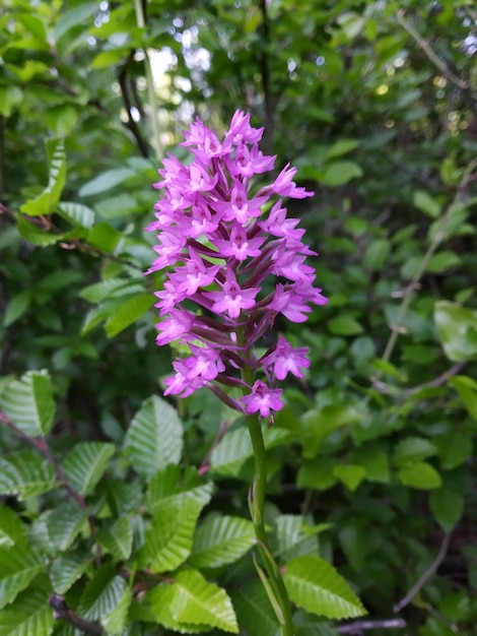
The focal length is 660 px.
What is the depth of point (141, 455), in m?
0.29
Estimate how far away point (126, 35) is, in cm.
31.9
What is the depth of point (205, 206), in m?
0.19
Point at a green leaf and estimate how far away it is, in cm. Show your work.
Pixel: (193, 605)
Edges: (149, 593), (234, 615)
Size in pixels = √((234 − 149)² + (615 − 593)²) = 88 px
Real size ≈ 3.0 cm
Depth = focal length × real size / size in pixels = 660 × 3.0 / 88 = 22.5 cm
